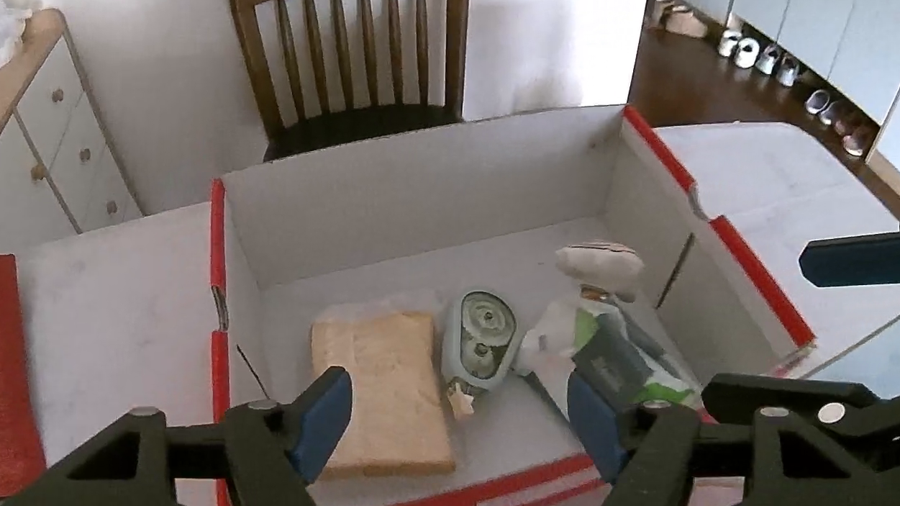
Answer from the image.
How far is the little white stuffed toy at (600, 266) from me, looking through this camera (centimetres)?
29.3 cm
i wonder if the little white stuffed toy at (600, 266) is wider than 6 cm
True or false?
false
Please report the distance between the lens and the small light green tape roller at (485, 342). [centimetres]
31.7 cm
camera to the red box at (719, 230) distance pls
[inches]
10.9 in
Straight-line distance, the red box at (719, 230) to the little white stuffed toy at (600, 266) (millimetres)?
72 mm
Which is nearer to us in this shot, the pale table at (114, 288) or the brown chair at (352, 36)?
the pale table
